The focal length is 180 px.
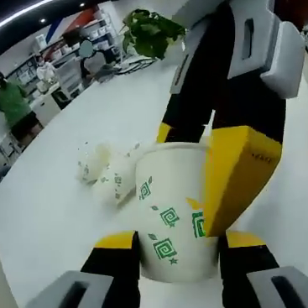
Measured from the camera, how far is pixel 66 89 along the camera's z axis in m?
2.484

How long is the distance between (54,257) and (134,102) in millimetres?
525

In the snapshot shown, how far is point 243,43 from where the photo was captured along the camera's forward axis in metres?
0.058

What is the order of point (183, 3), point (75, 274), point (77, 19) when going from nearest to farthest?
point (75, 274) → point (183, 3) → point (77, 19)

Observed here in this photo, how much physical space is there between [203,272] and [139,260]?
39 mm

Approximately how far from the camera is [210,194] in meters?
0.079

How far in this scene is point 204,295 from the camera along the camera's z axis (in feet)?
0.534

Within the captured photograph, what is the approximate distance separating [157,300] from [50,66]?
432.9cm

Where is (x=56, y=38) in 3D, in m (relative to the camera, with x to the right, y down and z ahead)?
(-3.037, -3.333, 3.903)

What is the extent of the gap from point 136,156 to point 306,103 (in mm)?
406

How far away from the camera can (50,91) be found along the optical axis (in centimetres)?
235.9

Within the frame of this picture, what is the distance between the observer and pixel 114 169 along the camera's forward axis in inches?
11.63

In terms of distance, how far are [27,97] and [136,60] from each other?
4.112m

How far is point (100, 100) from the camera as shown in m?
0.788

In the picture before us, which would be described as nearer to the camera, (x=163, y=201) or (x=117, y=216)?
(x=163, y=201)

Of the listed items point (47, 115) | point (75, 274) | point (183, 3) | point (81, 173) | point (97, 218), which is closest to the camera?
point (75, 274)

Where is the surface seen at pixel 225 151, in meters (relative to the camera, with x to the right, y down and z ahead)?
(0.029, -0.001, 0.068)

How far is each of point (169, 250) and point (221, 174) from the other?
0.052 m

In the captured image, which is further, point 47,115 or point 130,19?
point 47,115

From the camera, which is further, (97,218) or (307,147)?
(97,218)

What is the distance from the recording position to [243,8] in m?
0.058

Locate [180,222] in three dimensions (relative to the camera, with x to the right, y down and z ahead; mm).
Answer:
(14, 37, 91)

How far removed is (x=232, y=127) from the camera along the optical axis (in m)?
0.065
